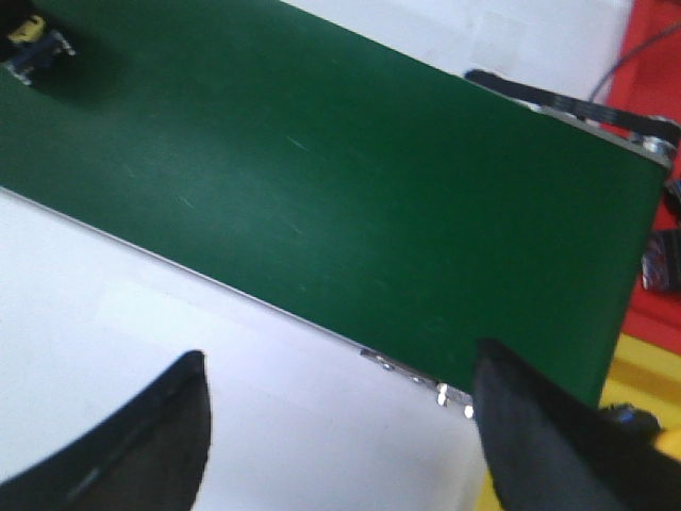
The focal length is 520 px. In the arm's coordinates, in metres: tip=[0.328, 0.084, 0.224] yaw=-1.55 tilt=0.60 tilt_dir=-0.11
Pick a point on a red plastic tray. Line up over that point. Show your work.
Red plastic tray: at (646, 87)
Going straight down, the gripper lands at: (318, 378)
Gap right in the picture ≈ 0.229 m
Gap up in the picture ≈ 0.191 m
Picture right, in the arm's axes = (cos(yaw), sin(yaw)) = (cos(-1.55), sin(-1.55)) = (0.021, -1.000)
Picture up, in the arm's axes = (-sin(yaw), cos(yaw)) = (1.000, 0.021)
Move = gap right · picture right + gap up · picture up = 0.229 · (0.021, -1.000) + 0.191 · (1.000, 0.021) = (0.196, -0.225) m
Target = tip + move = (0.328, 0.084) + (0.196, -0.225) = (0.524, -0.141) m
Length of the move = √(0.196² + (-0.225)²) = 0.298 m
Already lined up (within 0.02 m)? 0.298 ≥ 0.02, so no
